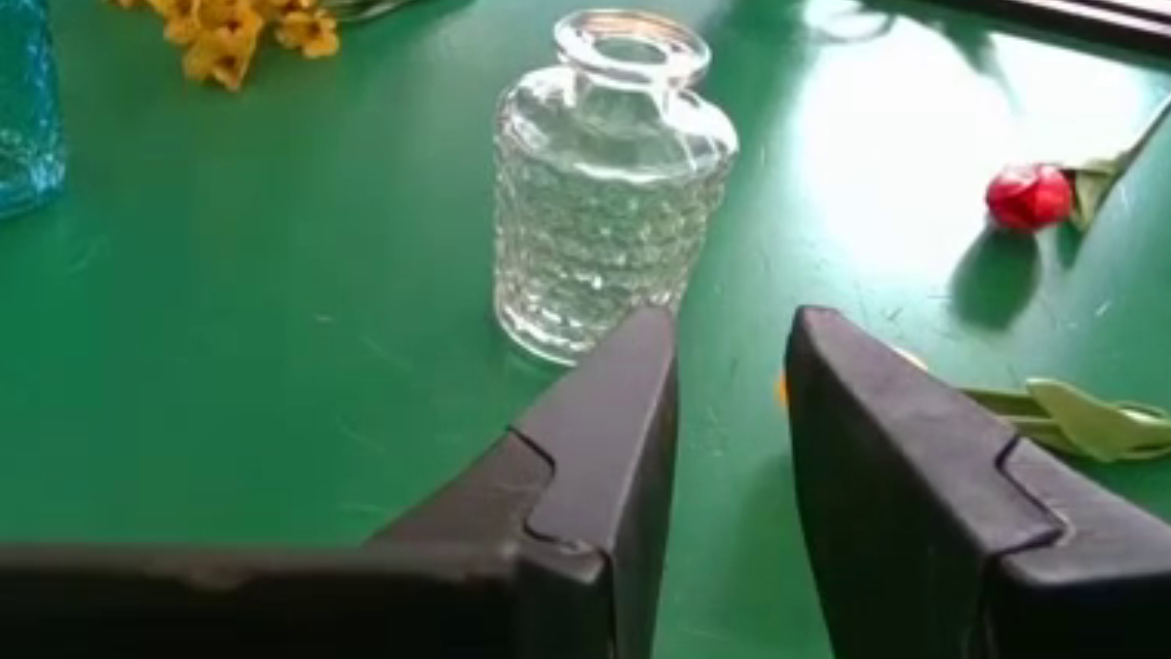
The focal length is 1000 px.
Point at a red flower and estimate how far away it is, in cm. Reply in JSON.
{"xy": [1033, 198], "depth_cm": 43.6}
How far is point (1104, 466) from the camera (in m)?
0.321
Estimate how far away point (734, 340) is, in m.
0.351
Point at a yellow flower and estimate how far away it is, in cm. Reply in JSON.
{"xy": [306, 32], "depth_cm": 49.0}
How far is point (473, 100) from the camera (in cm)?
47.6
